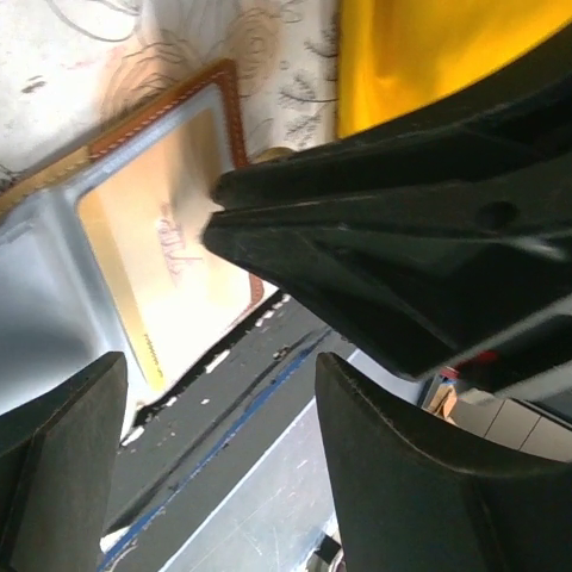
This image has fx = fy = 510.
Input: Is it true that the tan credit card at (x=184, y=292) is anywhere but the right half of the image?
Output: yes
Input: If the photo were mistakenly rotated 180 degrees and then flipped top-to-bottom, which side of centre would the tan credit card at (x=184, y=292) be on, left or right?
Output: right
